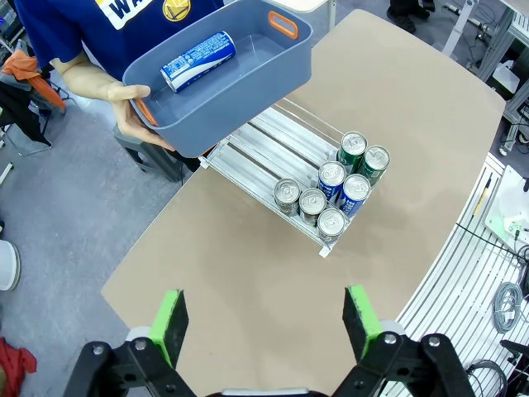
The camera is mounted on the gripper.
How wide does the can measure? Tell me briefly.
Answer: 0.049 meters wide.
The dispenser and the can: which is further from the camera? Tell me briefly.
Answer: The dispenser is the farther one.
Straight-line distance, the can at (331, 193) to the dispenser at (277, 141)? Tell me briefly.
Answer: Approximately 0.227 meters.
